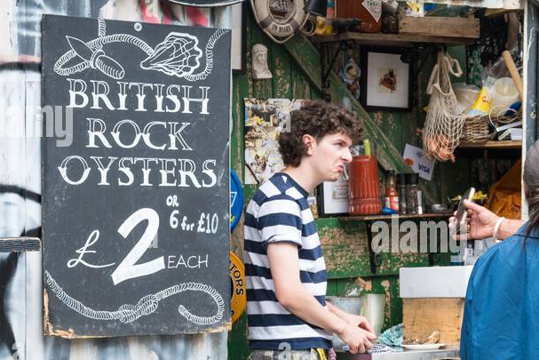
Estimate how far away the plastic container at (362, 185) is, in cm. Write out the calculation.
Edge pixels: (362, 154), (366, 215)
Physical size: about 31.7 cm
Apparent size = sqrt((366 - 362)^2 + (215 - 154)^2) = 61 px
Focal length: about 1360 px
Distance = focal length * physical size / apparent size = 1360 * 31.7 / 61 = 706.8 cm
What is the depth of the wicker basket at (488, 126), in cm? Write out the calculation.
Edge pixels: (462, 129), (521, 125)
Physical size: about 30.5 cm
Apparent size = sqrt((521 - 462)^2 + (129 - 125)^2) = 59 px
Distance = focal length * physical size / apparent size = 1360 * 30.5 / 59 = 703.1 cm
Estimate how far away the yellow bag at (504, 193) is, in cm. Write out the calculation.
Edge pixels: (516, 161), (517, 219)
Physical size: about 31.0 cm
Apparent size = sqrt((517 - 516)^2 + (219 - 161)^2) = 58 px
Distance = focal length * physical size / apparent size = 1360 * 31.0 / 58 = 726.9 cm
